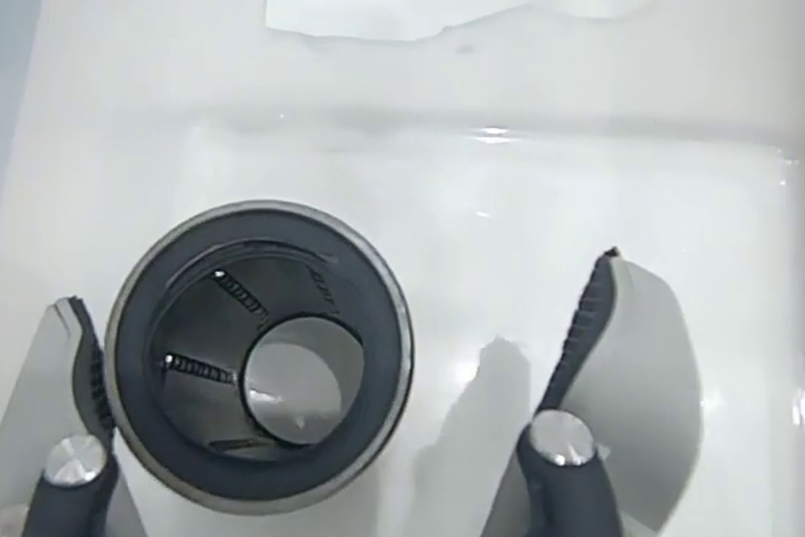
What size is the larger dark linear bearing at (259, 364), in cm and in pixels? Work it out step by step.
True size ≈ 5.0 cm
Endpoints: (259, 203), (259, 512)
Apparent size = 512 - 203 = 309 px
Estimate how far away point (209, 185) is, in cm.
18.6
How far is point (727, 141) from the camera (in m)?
0.171
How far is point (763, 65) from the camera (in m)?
0.143
